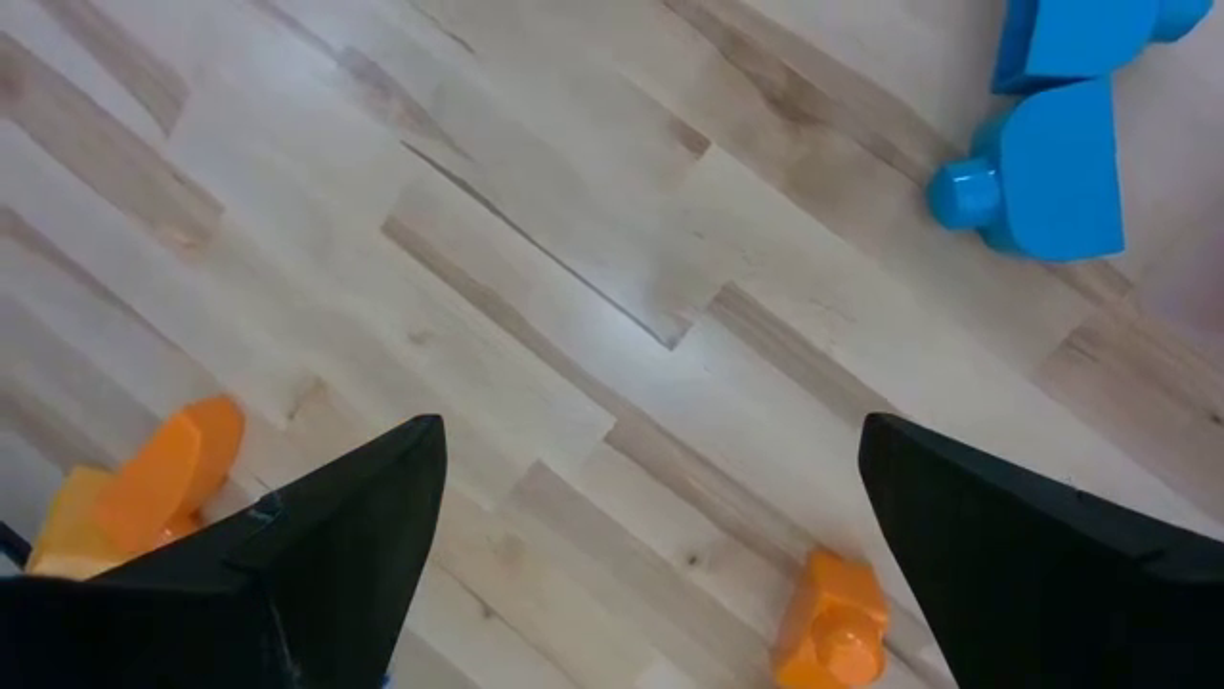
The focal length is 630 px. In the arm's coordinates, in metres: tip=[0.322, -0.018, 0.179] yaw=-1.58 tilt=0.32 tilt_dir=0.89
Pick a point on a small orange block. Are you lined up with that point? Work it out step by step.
Small orange block: pixel (834, 622)
Spot straight below the gripper: (734, 315)
Gap right in the image ≈ 0.048 m
Gap up in the image ≈ -0.123 m
Image right, in the arm's axes = (cos(yaw), sin(yaw)) = (cos(-1.58), sin(-1.58)) = (-0.009, -1.000)
Image up, in the arm's axes = (-sin(yaw), cos(yaw)) = (1.000, -0.009)
Move = gap right · image right + gap up · image up = 0.048 · (-0.009, -1.000) + (-0.123) · (1.000, -0.009) = (-0.123, -0.047) m
Goal = tip + move = (0.322, -0.018) + (-0.123, -0.047) = (0.199, -0.065) m
Distance to move = √((-0.123)² + (-0.047)²) = 0.132 m
Lined up (within 0.02 m)? 0.132 ≥ 0.02, so no
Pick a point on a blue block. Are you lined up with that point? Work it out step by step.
Blue block: pixel (1029, 192)
Spot straight below the gripper: (734, 315)
Gap right in the image ≈ 0.109 m
Gap up in the image ≈ 0.053 m
Image right, in the arm's axes = (cos(yaw), sin(yaw)) = (cos(-1.58), sin(-1.58)) = (-0.009, -1.000)
Image up, in the arm's axes = (-sin(yaw), cos(yaw)) = (1.000, -0.009)
Move = gap right · image right + gap up · image up = 0.109 · (-0.009, -1.000) + 0.053 · (1.000, -0.009) = (0.052, -0.109) m
Goal = tip + move = (0.322, -0.018) + (0.052, -0.109) = (0.374, -0.127) m
Distance to move = √(0.052² + (-0.109)²) = 0.121 m
Lined up (within 0.02 m)? 0.121 ≥ 0.02, so no
